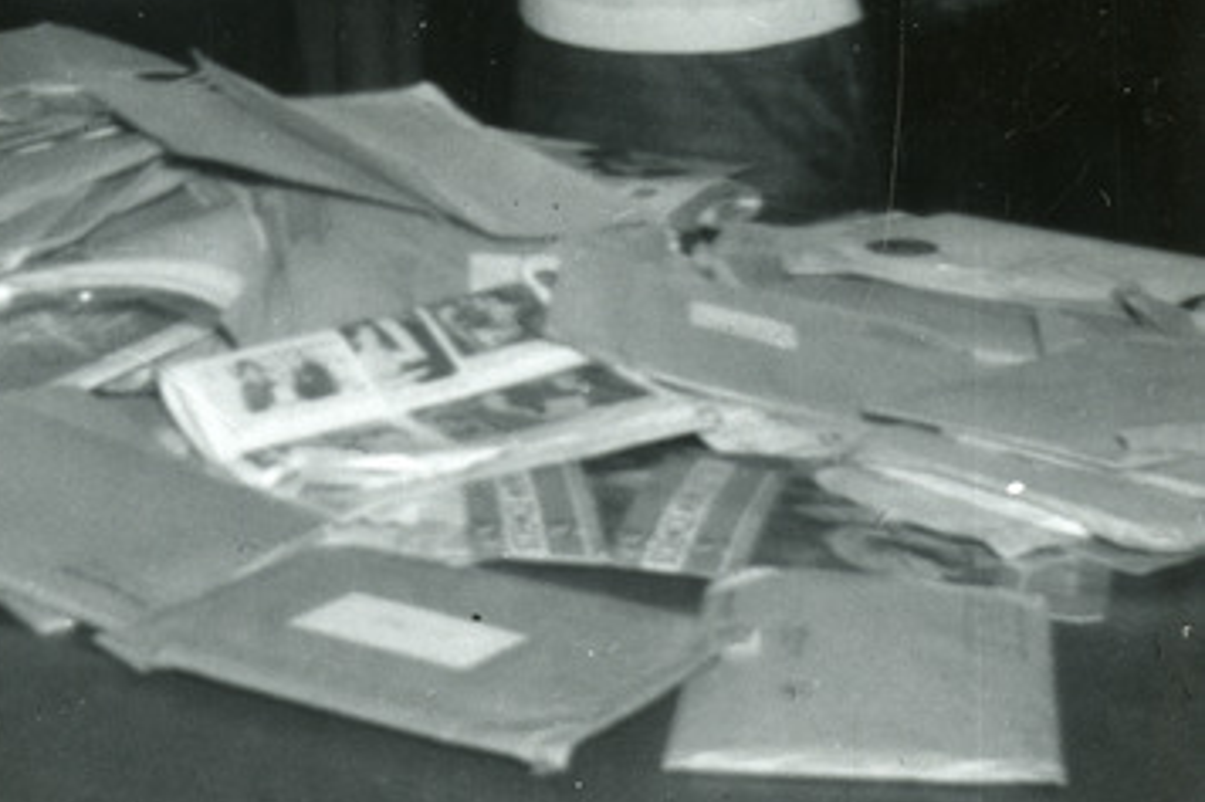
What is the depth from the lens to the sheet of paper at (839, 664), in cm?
111.1
